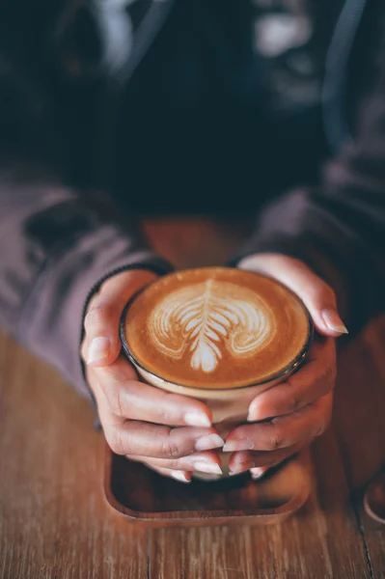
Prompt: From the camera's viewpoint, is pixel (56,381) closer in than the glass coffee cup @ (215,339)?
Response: no

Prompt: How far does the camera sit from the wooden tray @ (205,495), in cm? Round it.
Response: 42

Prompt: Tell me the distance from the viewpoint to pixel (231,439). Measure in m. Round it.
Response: 0.39

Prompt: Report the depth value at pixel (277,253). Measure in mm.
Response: 486

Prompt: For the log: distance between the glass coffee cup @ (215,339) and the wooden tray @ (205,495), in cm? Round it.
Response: 9

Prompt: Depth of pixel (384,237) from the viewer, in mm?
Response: 520

